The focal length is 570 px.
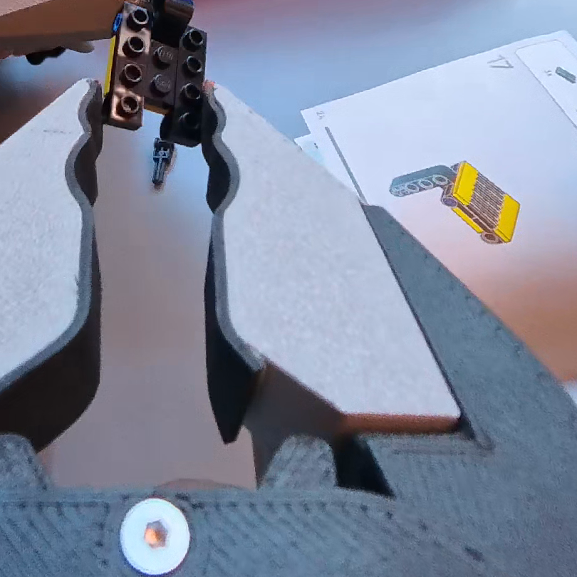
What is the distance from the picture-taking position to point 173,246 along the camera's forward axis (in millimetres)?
238

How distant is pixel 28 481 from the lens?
5.9 cm

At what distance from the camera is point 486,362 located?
0.08 m

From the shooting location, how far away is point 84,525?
55 mm

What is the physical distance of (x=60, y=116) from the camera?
0.10 m
